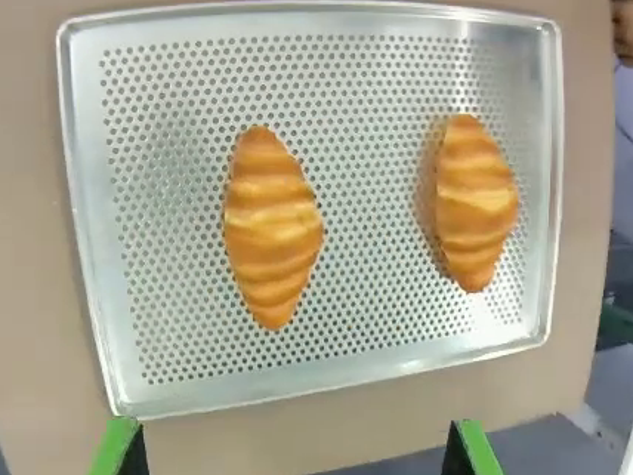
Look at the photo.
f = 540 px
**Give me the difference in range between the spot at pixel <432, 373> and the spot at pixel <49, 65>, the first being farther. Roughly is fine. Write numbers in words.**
five inches

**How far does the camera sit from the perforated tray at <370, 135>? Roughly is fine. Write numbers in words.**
sixteen inches

